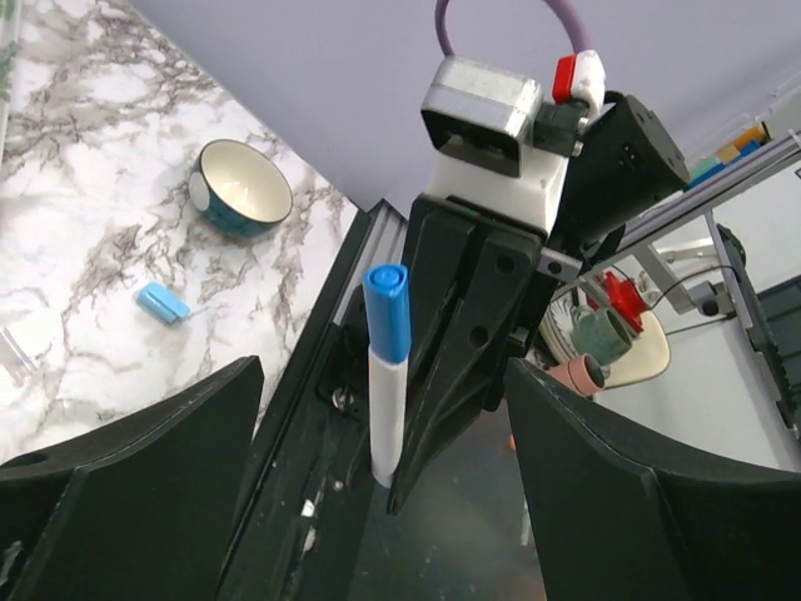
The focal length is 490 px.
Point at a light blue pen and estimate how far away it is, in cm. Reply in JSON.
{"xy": [384, 281], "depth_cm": 12.9}
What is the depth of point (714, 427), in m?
2.279
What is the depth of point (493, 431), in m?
0.758
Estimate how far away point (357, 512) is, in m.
0.519
